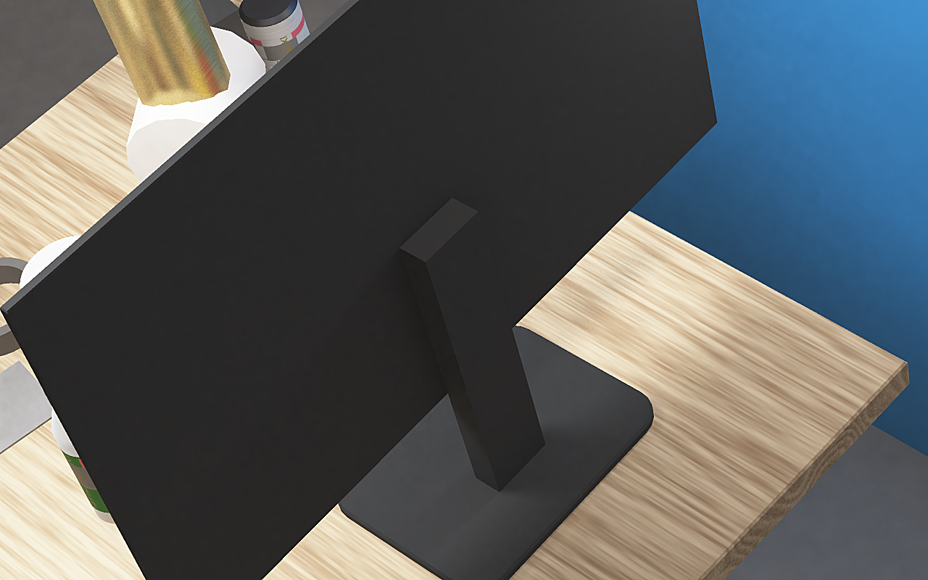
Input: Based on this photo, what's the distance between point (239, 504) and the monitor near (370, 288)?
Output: About 0.6 ft.
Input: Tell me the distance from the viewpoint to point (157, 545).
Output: About 5.1 ft.
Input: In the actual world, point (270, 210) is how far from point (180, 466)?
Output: About 0.6 ft.
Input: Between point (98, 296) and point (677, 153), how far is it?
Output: About 1.9 ft.
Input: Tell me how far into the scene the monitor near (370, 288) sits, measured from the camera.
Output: About 5.2 ft.
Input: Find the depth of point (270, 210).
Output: About 4.9 ft.
